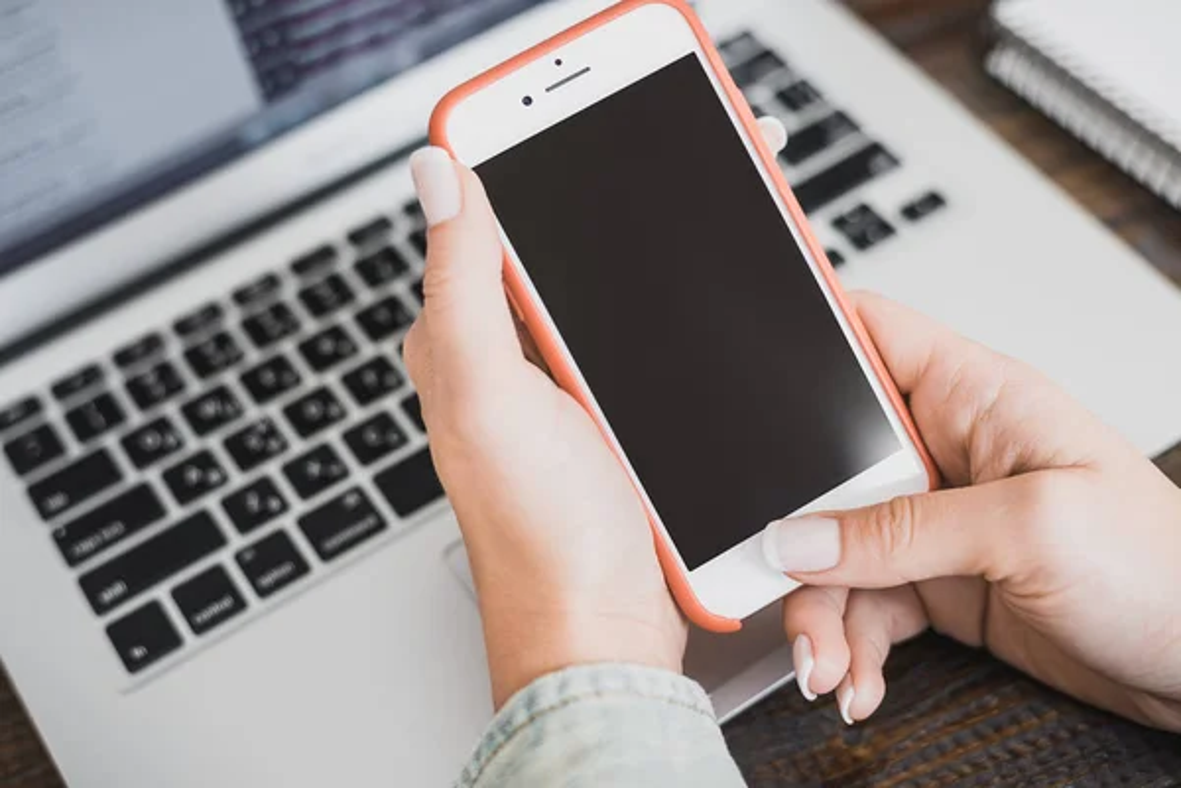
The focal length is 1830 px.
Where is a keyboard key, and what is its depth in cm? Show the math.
Location: (150, 562)
Opposite edges: (87, 597), (215, 526)
Apparent size = sqrt((215 - 87)**2 + (597 - 526)**2) = 146 px
True size ~ 3.7 cm
Depth = focal length * true size / apparent size = 1830 * 3.7 / 146 = 46.4 cm
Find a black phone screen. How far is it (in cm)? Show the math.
Location: (689, 308)
Opposite edges: (583, 111), (792, 509)
Apparent size = sqrt((792 - 583)**2 + (509 - 111)**2) = 450 px
True size ~ 10.6 cm
Depth = focal length * true size / apparent size = 1830 * 10.6 / 450 = 43.1 cm
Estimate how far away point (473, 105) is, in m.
0.416
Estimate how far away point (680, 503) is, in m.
0.429
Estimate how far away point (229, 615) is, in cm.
45.5
